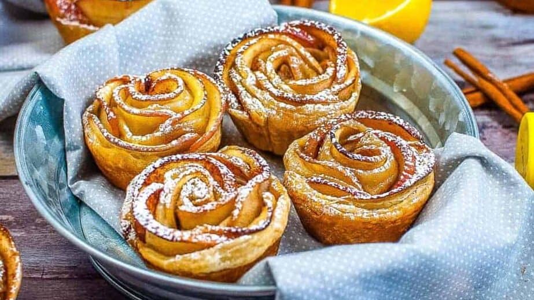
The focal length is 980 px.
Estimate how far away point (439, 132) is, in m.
0.521
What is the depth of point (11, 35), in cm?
61.7
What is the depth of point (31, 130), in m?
0.484
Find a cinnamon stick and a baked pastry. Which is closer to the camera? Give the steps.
Cinnamon stick: pixel (488, 91), depth ≈ 58.1 cm
Baked pastry: pixel (205, 213), depth ≈ 42.4 cm
Comparison: 42.4 < 58.1
Closer to the camera: baked pastry
